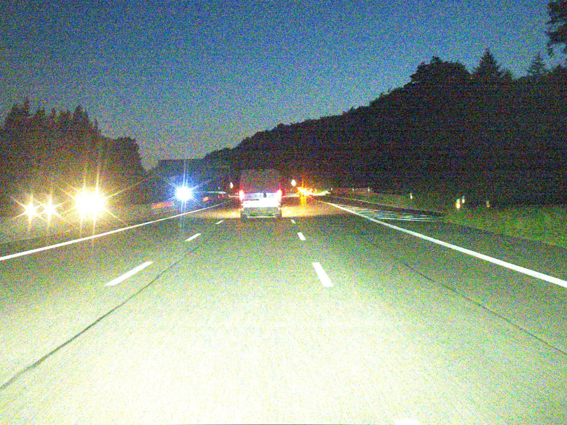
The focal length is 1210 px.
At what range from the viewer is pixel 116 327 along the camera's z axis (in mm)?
14004

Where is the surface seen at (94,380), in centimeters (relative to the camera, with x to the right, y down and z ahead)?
(-156, 137, 996)

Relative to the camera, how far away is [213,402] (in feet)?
29.5

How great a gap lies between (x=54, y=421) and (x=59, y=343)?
13.8ft

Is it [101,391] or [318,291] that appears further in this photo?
[318,291]

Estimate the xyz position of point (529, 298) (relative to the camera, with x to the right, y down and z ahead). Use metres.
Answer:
(3.61, 1.25, 17.90)

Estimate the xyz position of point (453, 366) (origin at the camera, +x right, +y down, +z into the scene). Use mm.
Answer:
(1539, 1381, 11015)

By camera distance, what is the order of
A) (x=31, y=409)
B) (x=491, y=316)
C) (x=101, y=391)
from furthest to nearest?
(x=491, y=316)
(x=101, y=391)
(x=31, y=409)

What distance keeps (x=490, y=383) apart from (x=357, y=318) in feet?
16.4

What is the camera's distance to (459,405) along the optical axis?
29.5ft

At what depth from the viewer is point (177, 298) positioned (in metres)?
17.7

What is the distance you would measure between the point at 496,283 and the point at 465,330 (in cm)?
672

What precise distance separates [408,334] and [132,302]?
16.4ft

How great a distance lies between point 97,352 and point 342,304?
18.9 ft

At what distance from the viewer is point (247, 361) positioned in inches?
444

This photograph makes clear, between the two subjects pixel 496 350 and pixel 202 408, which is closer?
pixel 202 408

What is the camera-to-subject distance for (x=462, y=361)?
11388 mm

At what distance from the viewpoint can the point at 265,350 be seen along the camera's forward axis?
12.0m

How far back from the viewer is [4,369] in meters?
10.6

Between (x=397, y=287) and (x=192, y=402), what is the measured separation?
36.8 feet

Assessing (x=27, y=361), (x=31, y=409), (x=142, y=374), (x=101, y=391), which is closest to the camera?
(x=31, y=409)

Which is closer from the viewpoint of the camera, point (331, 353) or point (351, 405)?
point (351, 405)

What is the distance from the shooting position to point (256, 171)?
56.7 m
